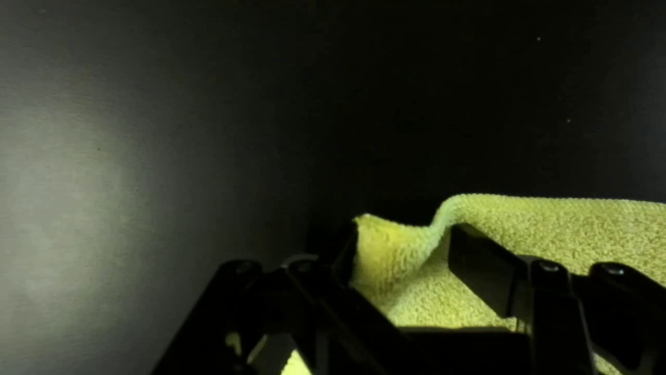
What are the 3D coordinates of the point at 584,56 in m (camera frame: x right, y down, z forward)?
(0.103, -0.055, 0.158)

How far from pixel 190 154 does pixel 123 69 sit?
41 mm

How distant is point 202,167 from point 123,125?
3.5 cm

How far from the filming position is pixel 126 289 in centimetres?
16.5

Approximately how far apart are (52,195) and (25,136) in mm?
25

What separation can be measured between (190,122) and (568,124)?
0.519ft

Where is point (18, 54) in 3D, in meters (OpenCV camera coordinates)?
(-0.122, -0.052, 0.147)

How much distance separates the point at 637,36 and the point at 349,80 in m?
0.120

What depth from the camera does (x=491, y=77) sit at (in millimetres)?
158

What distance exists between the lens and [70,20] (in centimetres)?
14.6

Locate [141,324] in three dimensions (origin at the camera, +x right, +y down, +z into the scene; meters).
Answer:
(-0.085, 0.059, 0.167)

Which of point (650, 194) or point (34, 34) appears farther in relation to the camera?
point (650, 194)

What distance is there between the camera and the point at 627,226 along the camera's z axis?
156 millimetres

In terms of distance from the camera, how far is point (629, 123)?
0.536ft

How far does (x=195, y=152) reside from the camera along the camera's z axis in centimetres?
15.7

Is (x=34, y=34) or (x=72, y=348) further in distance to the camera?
(x=72, y=348)

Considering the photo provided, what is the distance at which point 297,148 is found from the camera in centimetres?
15.9

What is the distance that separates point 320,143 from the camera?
0.159m

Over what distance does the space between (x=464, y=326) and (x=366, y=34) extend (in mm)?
125

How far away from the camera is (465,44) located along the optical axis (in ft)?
0.510
